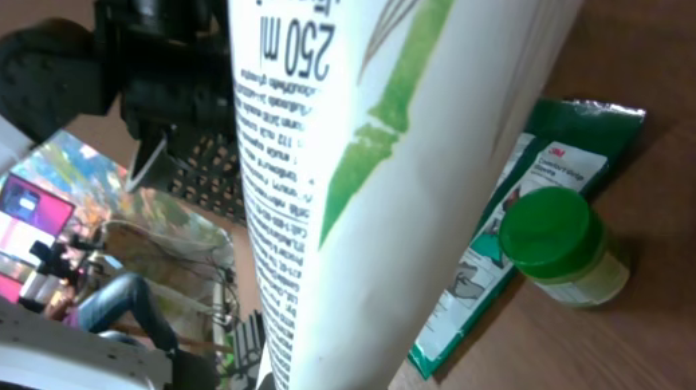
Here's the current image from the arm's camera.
Query: If you stood beside the camera facing the same way as the lens, which side is the jar on, right or left?
(1) left (2) right
Result: 2
Query: If a level laser beam moves downward across the image from its top, which of the jar or the packet at (577, 137) does it cross first?
(1) the packet (2) the jar
Result: 1
